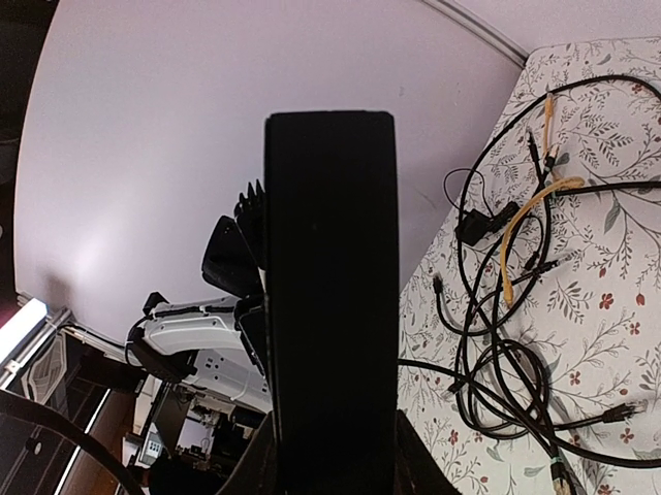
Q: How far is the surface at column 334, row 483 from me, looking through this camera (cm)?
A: 7.0cm.
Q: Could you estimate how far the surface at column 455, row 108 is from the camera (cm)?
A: 61.9cm.
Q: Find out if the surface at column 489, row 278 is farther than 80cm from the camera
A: No.
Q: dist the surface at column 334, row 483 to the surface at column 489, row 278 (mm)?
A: 448mm.
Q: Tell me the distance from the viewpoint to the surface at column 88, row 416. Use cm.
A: 347.8cm.
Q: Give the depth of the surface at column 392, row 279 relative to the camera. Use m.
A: 0.069m.
